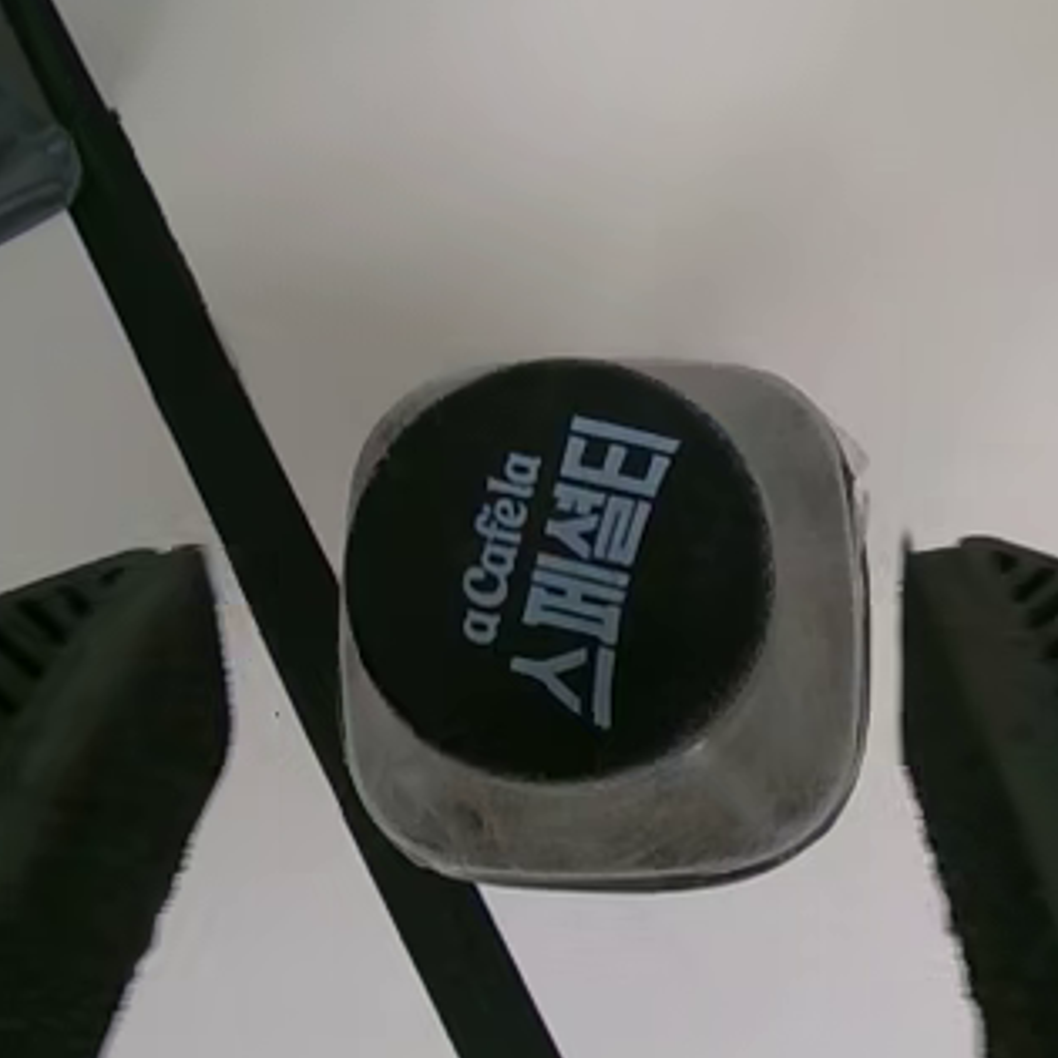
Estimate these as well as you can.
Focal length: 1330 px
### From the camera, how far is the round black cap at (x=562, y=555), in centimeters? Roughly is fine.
Around 12 centimeters

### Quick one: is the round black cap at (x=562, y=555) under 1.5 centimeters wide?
No

